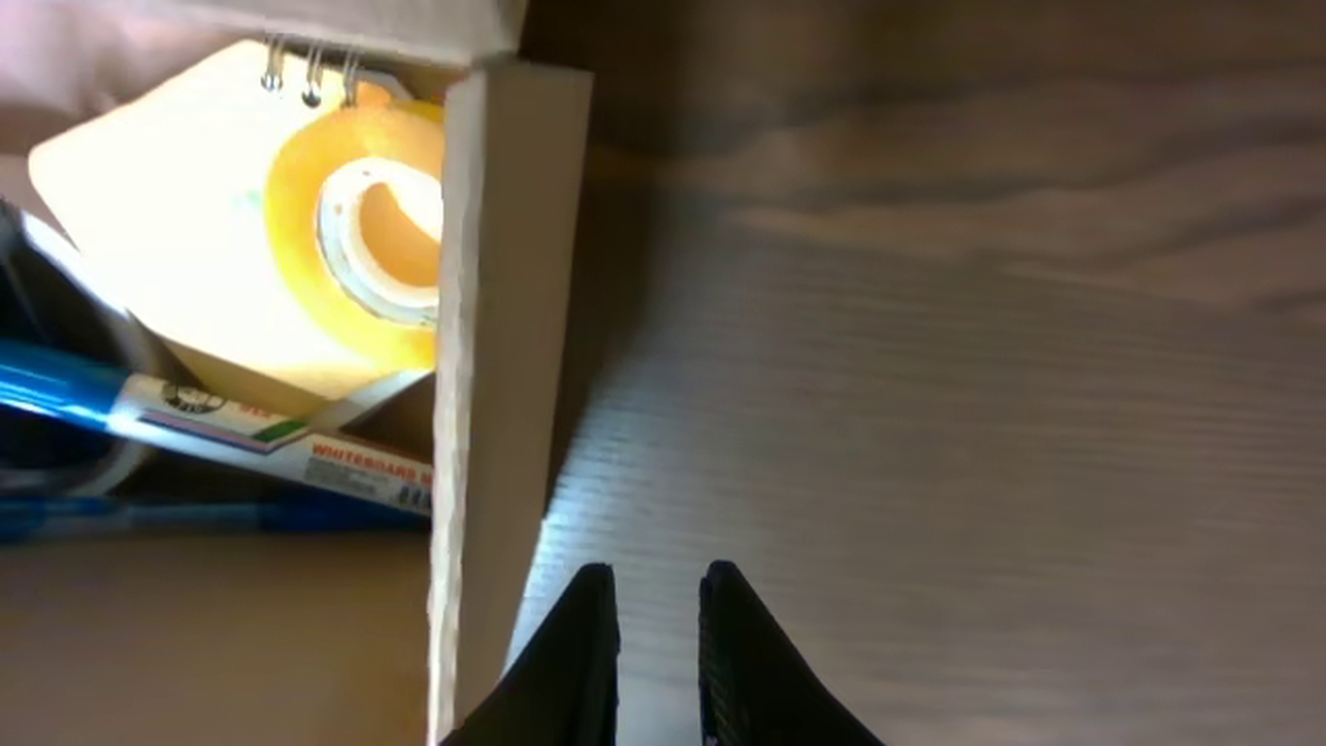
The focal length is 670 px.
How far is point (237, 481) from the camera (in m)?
0.192
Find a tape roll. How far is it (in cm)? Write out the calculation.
Pixel: (353, 195)
Opposite edges: (347, 347), (356, 109)
Span in pixels = sqrt((356 - 347)^2 + (347 - 109)^2) = 238 px
Actual span ≈ 5.9 cm
Distance = focal length * actual span / span in pixels = 670 * 5.9 / 238 = 16.6 cm
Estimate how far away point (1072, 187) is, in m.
0.164
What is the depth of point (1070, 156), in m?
0.161
